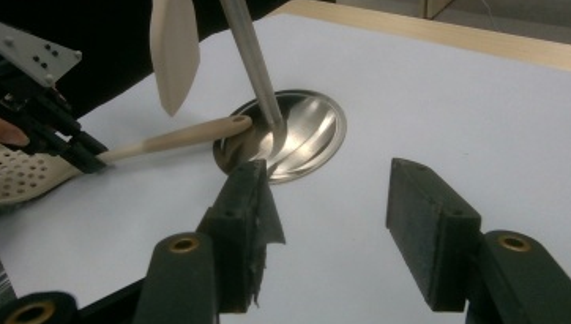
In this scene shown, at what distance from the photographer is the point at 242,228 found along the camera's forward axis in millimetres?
73

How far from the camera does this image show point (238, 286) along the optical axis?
75mm

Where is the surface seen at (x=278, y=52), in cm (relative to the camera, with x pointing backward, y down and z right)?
(-49.6, -15.7, -1.0)

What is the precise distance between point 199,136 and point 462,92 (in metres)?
0.284

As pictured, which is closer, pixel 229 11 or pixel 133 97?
pixel 229 11

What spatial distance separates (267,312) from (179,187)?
0.164 m

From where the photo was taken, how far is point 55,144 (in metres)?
0.340

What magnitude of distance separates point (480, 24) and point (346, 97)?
1.584 m

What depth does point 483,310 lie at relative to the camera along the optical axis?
6.6 centimetres

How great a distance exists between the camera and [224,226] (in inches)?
2.86

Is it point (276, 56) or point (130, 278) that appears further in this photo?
point (276, 56)

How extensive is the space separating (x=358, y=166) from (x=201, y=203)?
154 mm

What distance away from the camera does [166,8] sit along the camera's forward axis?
26.6cm

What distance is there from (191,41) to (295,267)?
21.5 cm

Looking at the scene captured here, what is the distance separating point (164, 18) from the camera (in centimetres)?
26.6

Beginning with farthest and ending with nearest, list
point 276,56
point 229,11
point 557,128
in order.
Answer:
point 276,56, point 557,128, point 229,11

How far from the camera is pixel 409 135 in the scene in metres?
0.334

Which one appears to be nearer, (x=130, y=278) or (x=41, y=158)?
(x=130, y=278)

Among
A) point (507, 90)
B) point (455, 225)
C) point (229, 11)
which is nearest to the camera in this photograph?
point (455, 225)

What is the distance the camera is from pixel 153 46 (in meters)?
0.269

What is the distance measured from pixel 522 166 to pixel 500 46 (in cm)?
21.3

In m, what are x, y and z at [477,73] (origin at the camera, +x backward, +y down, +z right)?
(-0.372, -0.098, 0.213)

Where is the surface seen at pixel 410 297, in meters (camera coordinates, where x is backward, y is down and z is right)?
(-0.232, 0.094, 0.086)
